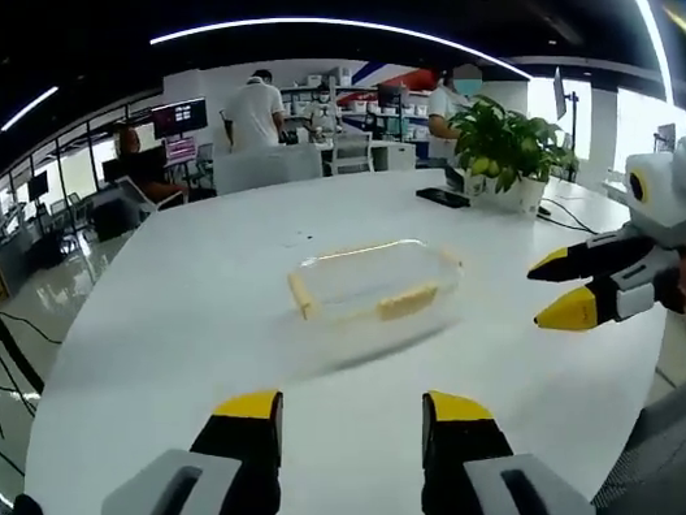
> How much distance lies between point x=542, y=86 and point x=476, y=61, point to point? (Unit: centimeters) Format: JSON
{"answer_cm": 168.5}
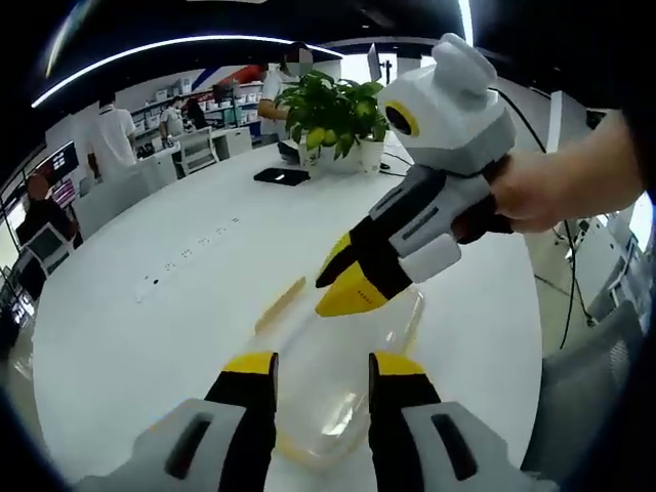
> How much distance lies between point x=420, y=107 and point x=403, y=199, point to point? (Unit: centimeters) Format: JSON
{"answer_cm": 7.6}
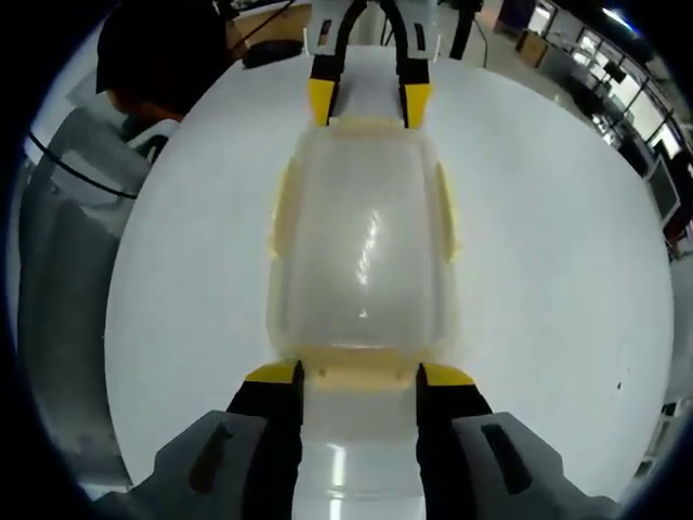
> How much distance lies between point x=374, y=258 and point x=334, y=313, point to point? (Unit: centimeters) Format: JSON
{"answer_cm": 4.1}
